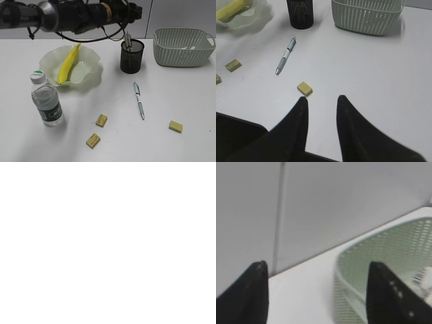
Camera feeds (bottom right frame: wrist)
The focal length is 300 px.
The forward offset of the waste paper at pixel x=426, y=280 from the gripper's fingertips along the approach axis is 0.248 metres.
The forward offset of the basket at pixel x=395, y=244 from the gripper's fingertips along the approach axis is 0.269 metres.
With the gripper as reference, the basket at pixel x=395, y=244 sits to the right.
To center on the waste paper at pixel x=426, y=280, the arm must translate right.
